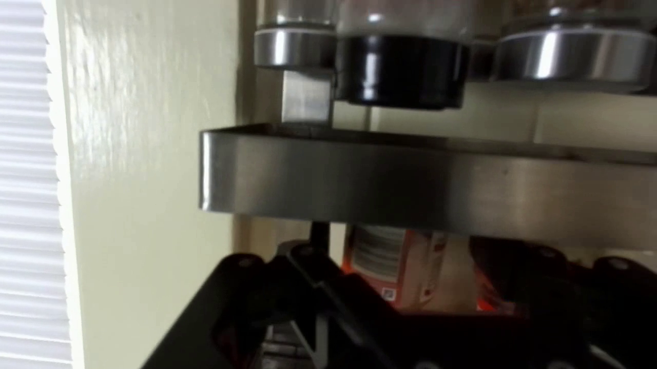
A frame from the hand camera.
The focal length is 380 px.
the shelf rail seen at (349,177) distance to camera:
11.0 cm.
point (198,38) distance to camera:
17.1 cm.
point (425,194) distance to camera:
11.0 cm.
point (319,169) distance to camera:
11.1 cm.
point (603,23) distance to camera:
10.5 cm.
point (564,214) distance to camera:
11.0 cm.
